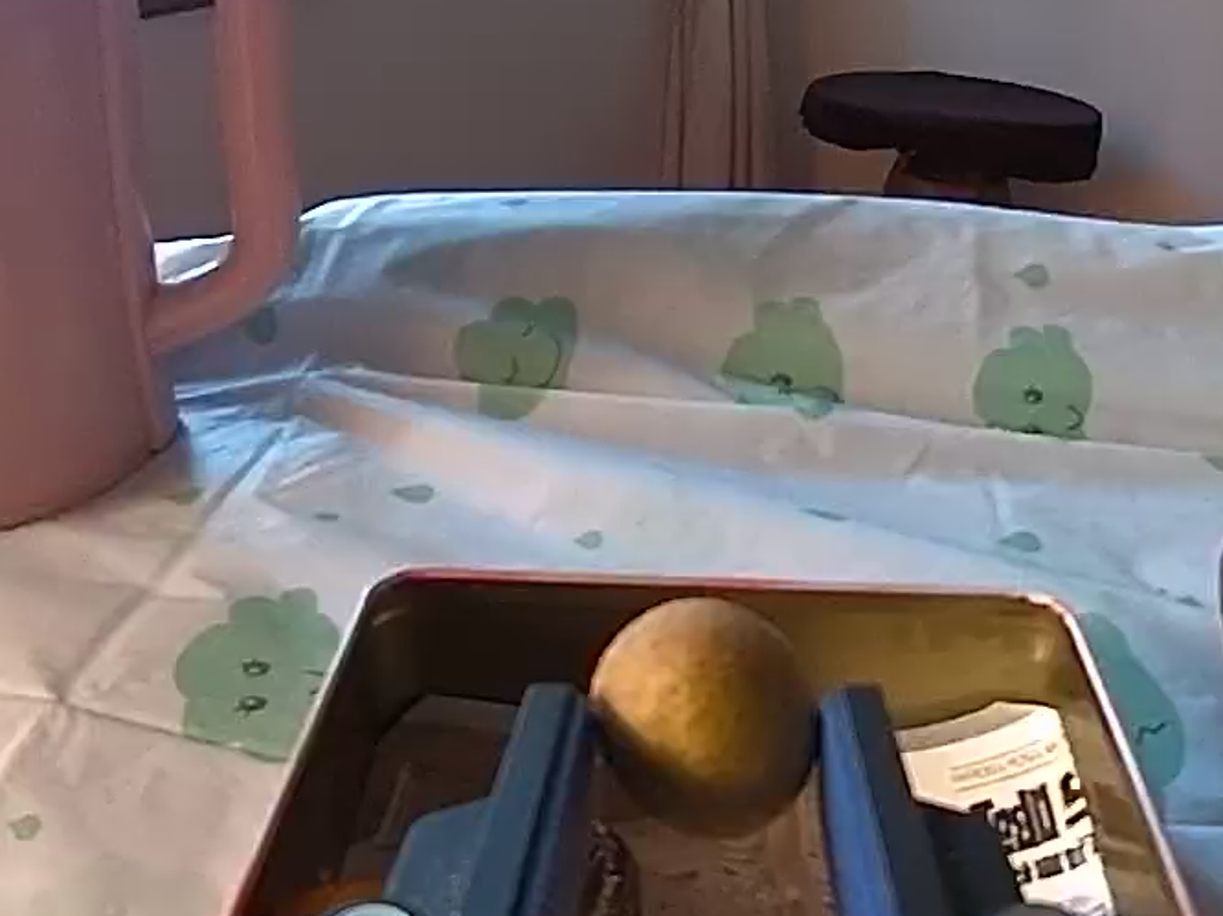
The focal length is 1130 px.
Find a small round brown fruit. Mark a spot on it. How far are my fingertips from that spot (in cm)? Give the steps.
Where the fingertips would meet: at (701, 730), depth ≈ 13.1 cm
Small round brown fruit: at (698, 685), depth ≈ 11.4 cm
Ahead = object depth − fingertip depth = 11.4 − 13.1 = -1.7 cm
Right of the fingertips ≈ 0.0 cm
Down from the fingertips ≈ -0.9 cm
Straight-line distance = √(ahead² + right² + down²) = √((-1.7)² + 0.0² + (-0.9)²) = 1.9 cm
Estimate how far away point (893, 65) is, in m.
2.464
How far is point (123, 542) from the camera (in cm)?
31.2
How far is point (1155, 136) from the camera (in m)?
2.303
